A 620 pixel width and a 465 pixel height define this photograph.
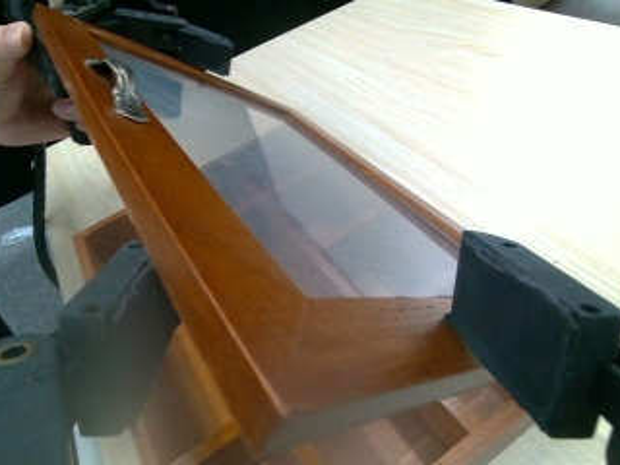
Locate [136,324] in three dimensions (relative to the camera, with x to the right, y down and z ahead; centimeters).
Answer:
(-3.1, 1.7, 7.3)

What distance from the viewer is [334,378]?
6.4 cm

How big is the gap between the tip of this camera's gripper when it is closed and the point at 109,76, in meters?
0.121

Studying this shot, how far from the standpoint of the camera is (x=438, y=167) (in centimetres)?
36.4

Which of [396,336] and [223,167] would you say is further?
[223,167]

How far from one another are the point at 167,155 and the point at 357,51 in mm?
482

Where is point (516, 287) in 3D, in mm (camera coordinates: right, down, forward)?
(38, 10, 81)

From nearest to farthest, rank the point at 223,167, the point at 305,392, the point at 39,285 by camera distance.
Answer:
the point at 305,392, the point at 223,167, the point at 39,285

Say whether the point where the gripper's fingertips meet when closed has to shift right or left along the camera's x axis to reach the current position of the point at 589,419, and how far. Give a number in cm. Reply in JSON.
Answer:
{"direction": "right", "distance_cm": 4.7}

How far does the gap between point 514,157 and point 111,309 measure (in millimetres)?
359

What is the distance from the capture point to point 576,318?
7.0 cm

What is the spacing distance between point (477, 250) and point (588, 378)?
30 millimetres

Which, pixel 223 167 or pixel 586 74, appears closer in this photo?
pixel 223 167

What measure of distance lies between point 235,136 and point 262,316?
0.575 ft

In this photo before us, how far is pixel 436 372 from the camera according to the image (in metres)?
0.082

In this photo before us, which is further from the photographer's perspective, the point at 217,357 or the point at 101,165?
the point at 101,165

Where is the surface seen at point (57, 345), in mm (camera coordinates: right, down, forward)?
(-40, 18, 63)

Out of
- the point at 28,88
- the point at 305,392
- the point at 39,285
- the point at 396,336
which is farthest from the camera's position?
the point at 39,285

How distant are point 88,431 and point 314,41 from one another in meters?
0.587

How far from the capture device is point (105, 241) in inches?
12.39

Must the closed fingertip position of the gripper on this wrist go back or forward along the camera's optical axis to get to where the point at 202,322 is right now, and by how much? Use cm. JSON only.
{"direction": "back", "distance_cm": 4.8}

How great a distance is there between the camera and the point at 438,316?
0.104m

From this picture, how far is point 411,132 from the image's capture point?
1.321 feet

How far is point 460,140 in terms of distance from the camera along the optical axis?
1.257ft

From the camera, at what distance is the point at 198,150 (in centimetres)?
17.2

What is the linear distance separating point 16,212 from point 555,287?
2049 mm

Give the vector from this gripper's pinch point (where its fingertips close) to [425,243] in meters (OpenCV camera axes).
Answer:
(0.064, -0.002, 0.131)
